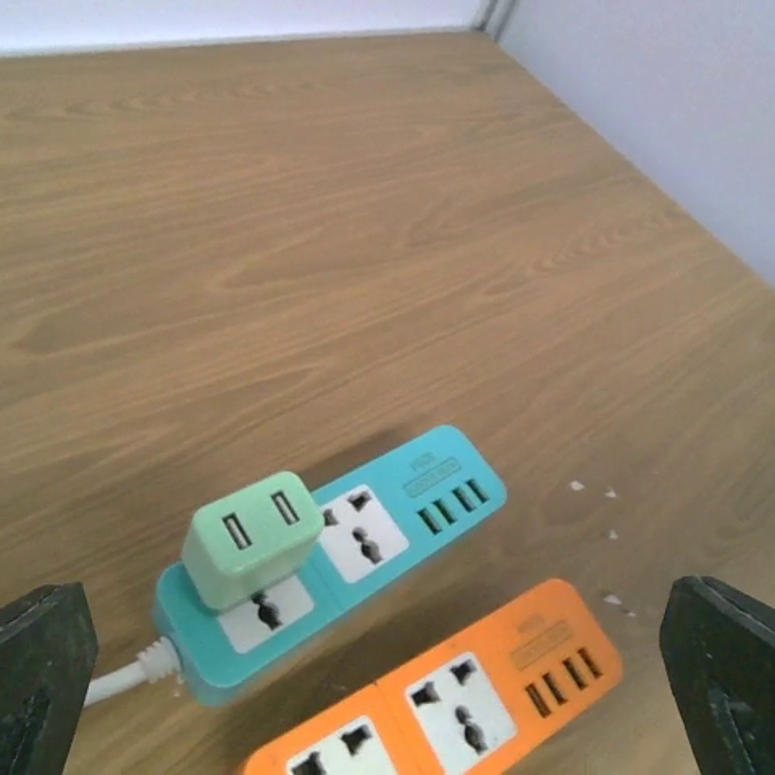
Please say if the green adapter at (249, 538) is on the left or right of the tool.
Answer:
left
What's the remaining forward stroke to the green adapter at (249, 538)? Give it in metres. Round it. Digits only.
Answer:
0.09
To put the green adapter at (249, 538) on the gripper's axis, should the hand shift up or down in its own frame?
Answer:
down
